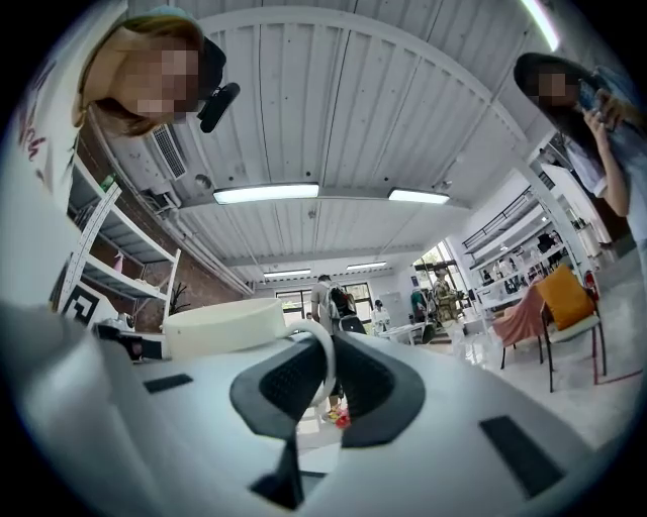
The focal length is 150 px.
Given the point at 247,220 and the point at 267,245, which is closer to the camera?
the point at 247,220

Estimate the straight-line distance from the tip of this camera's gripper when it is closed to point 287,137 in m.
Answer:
1.97

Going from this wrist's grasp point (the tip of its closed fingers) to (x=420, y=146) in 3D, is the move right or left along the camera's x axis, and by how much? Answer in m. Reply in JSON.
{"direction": "right", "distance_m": 1.265}

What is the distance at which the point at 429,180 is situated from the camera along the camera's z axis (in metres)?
2.19

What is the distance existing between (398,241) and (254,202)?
12.122 ft

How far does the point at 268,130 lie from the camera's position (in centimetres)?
129.8

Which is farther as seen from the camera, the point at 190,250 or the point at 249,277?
the point at 249,277

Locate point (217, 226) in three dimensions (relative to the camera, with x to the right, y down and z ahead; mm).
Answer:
(-2048, -579, 2429)

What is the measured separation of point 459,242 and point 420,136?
5182mm

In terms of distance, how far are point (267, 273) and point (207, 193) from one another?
94.40 inches

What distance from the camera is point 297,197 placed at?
1.75 m

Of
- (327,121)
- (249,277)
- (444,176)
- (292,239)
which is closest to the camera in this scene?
(327,121)

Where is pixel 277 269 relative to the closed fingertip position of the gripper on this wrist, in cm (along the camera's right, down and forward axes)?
(-150.2, 27.5, 424.1)

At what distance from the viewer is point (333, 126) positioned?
138.1 cm

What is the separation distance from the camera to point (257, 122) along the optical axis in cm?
119.0

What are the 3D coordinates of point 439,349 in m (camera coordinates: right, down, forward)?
(2.630, 2.197, 2.848)

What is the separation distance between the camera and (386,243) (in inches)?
160.81

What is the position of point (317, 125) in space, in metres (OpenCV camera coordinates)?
(-0.120, -1.441, 1.353)

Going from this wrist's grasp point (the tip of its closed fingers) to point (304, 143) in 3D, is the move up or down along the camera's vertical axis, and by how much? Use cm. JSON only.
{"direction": "up", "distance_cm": 138.2}

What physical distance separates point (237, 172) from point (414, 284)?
6.12 meters

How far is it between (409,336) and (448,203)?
3046 millimetres

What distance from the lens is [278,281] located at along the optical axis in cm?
504.3

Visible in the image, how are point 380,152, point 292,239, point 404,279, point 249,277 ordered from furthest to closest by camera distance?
point 404,279 → point 249,277 → point 292,239 → point 380,152

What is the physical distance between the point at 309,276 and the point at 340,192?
3.44m

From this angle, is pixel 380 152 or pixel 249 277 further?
pixel 249 277

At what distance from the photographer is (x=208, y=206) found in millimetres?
1758

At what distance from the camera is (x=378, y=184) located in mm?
2217
